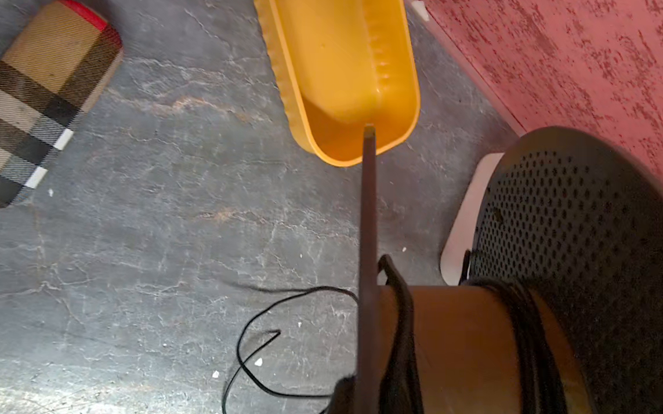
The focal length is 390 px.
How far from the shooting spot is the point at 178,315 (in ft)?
1.380

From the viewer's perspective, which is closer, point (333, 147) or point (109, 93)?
point (109, 93)

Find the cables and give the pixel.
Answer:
[540, 373]

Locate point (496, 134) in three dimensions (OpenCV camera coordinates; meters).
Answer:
(0.292, -0.119, 0.660)

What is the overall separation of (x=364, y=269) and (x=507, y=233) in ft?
0.314

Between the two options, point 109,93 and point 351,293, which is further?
point 351,293

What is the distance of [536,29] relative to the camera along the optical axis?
0.483m

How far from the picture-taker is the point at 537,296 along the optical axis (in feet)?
0.422

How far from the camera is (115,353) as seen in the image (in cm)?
39.6

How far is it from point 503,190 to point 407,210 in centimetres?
40.6

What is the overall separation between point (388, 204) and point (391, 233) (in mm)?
39

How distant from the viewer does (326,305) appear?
517mm

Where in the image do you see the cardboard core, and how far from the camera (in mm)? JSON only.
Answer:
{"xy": [466, 373], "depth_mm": 112}

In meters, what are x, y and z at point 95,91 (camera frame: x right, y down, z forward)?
(-0.188, -0.088, 0.329)

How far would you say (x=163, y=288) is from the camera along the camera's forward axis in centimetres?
40.9

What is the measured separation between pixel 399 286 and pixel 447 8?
520 millimetres

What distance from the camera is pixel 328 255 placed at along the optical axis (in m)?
0.508

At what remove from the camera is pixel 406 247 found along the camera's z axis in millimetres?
578

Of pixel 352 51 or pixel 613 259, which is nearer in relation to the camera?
pixel 613 259
